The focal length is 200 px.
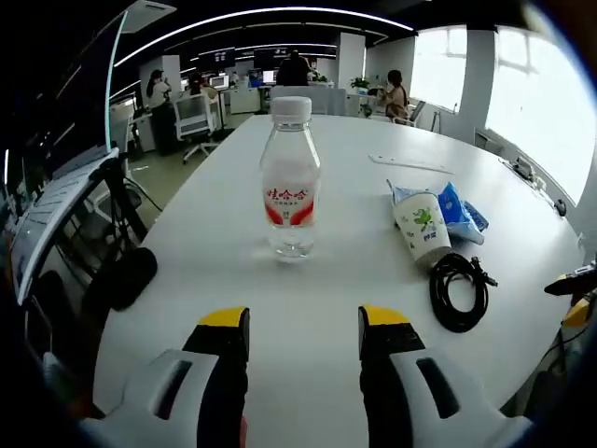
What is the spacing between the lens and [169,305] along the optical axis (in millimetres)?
173

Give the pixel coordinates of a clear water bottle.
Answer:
[289,177]

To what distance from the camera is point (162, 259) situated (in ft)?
0.73

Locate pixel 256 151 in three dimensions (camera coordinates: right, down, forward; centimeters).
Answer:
(-12.6, -18.9, 49.4)

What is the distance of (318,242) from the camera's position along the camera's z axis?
258 mm

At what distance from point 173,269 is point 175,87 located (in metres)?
3.74

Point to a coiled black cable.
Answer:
(458, 289)

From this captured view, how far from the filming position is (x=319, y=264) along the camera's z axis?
0.23 m

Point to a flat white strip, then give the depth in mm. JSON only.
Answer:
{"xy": [410, 164], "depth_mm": 475}

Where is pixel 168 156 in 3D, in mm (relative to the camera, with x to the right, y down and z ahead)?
(-2240, -1086, 2556)

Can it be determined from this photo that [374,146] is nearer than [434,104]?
Yes

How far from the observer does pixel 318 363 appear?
144 mm

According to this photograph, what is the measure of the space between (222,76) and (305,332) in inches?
140.15

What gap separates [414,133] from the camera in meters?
0.79

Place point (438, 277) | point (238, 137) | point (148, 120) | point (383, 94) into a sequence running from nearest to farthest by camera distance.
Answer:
point (438, 277) → point (238, 137) → point (383, 94) → point (148, 120)

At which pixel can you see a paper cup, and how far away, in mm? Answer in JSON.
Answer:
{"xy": [422, 226], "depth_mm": 209}

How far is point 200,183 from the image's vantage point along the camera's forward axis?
372mm

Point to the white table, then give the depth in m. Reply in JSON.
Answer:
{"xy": [345, 299], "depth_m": 0.195}

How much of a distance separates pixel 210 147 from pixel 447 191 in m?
2.93

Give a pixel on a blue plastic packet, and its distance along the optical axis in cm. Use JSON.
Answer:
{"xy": [459, 209], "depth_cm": 25.4}

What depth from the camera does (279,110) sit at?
130mm

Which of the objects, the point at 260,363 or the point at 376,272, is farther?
the point at 376,272

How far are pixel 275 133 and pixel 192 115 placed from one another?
100.44 inches
